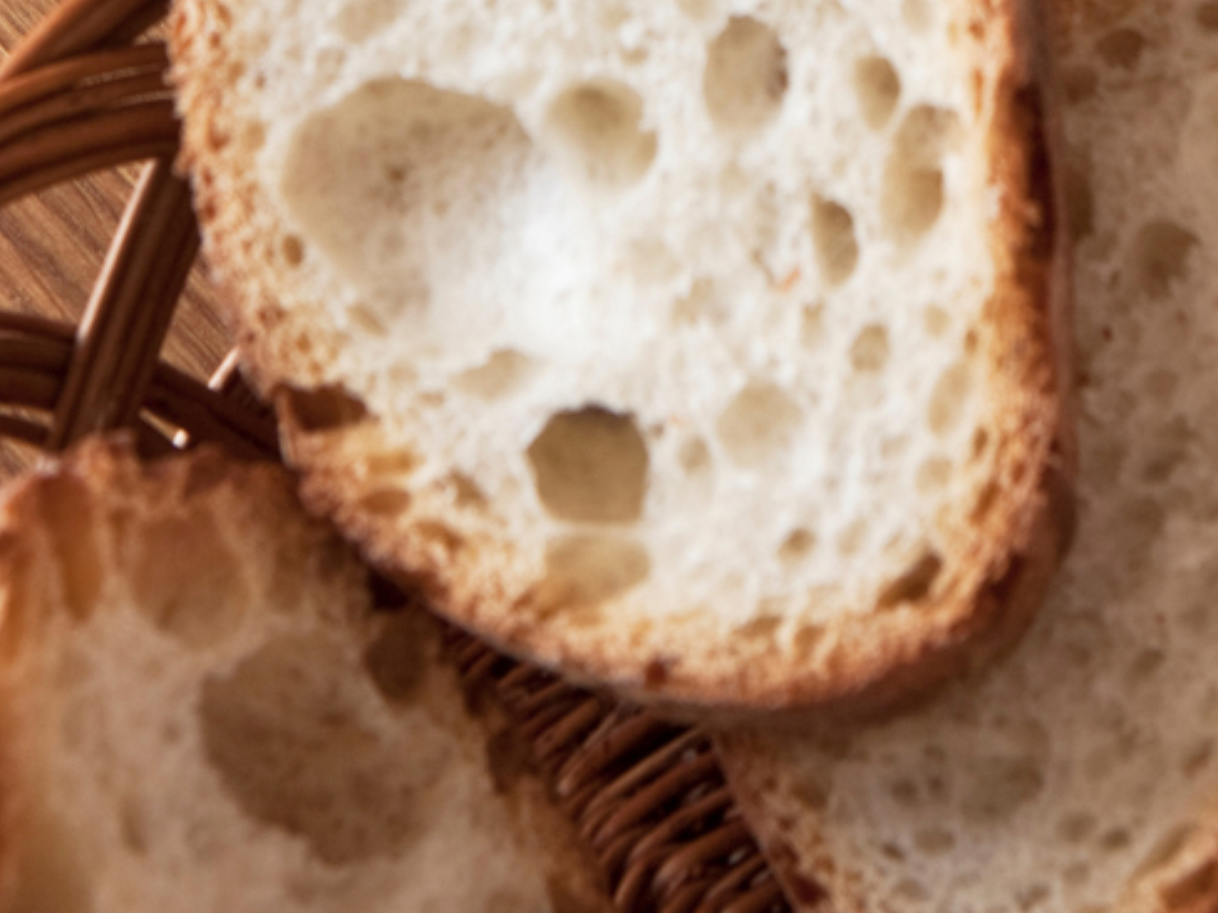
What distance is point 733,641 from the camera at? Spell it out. Twenty-nine centimetres.
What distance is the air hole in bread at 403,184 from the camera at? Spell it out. Thirty-one centimetres.
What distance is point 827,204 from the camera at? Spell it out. Twenty-nine centimetres.
